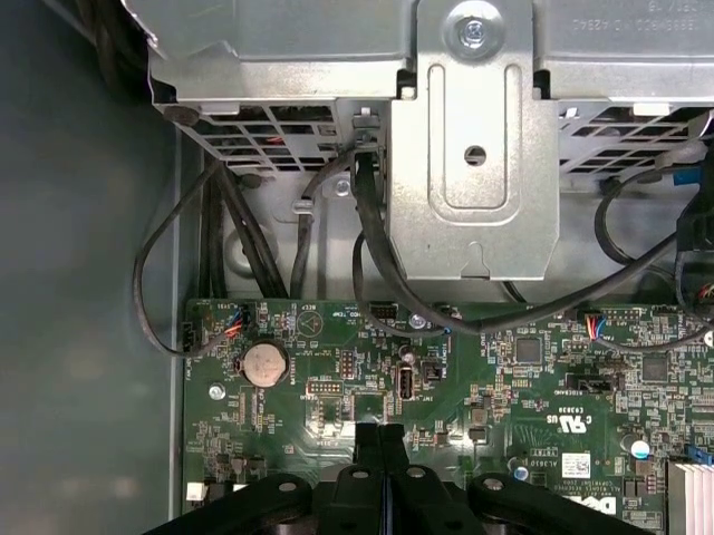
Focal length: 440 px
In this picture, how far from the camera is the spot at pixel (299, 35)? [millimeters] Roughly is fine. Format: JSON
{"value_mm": 130}
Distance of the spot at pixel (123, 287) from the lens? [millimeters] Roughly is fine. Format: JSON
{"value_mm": 164}
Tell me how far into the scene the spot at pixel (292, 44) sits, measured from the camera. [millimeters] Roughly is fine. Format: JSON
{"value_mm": 130}
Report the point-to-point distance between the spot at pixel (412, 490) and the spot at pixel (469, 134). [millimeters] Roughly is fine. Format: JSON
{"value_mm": 95}
